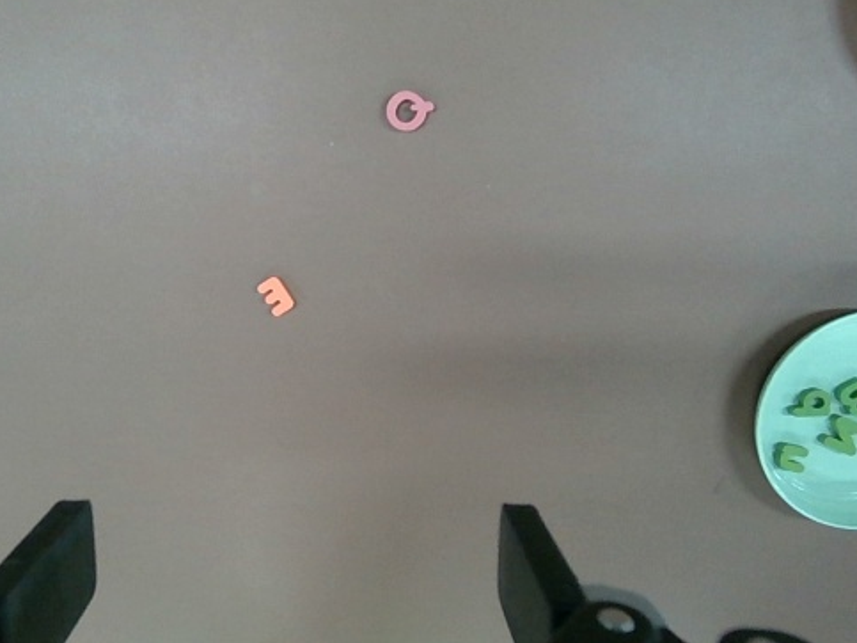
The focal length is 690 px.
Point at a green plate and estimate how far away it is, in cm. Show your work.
Position in the image: (849, 363)
Endpoints: (828, 324), (828, 524)
Span in the image = 524 - 324 = 200 px
True span ≈ 17.8 cm
Distance from the camera = focal length · true span / span in the image = 690 · 17.8 / 200 = 61.4 cm
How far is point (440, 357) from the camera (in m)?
0.612
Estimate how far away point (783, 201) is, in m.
0.584
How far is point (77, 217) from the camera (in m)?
0.600
